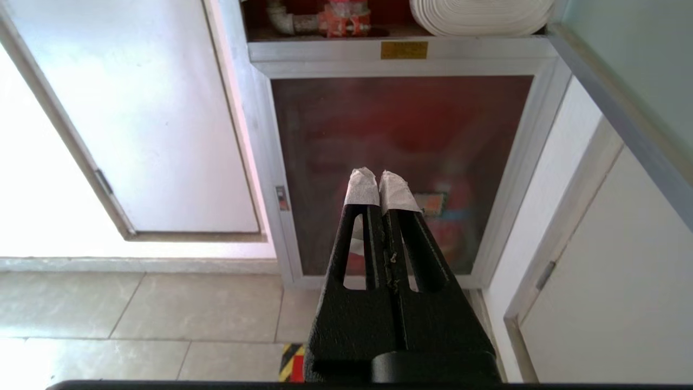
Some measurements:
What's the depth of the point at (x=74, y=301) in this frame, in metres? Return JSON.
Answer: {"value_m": 1.4}
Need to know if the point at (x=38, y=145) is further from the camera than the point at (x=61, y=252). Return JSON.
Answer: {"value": false}
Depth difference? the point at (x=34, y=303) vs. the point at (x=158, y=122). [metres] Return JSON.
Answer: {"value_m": 0.3}
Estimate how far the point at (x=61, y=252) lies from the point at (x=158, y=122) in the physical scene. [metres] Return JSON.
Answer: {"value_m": 0.9}
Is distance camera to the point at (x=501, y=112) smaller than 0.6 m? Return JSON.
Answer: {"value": false}
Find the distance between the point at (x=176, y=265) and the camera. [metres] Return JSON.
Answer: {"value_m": 1.5}
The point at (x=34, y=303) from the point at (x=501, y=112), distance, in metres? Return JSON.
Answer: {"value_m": 1.8}
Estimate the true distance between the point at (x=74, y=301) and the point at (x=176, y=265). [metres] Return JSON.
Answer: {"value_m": 0.4}
